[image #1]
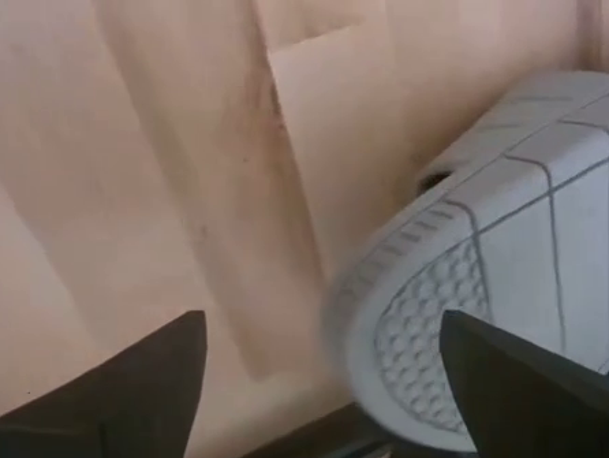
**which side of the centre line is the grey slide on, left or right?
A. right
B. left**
A. right

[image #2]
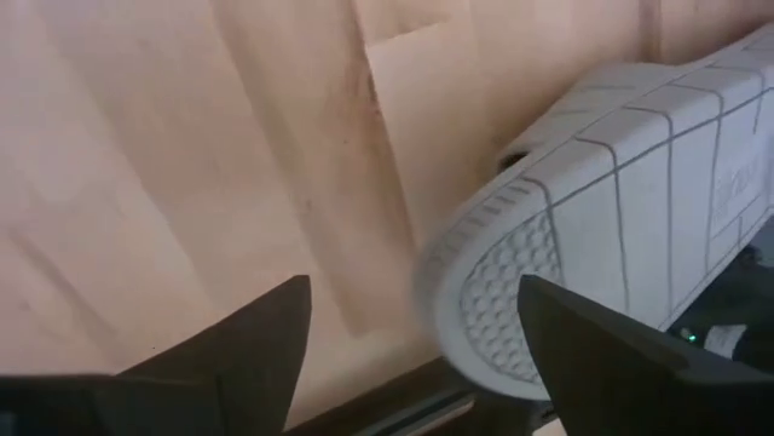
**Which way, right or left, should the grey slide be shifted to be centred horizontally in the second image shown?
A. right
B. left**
B. left

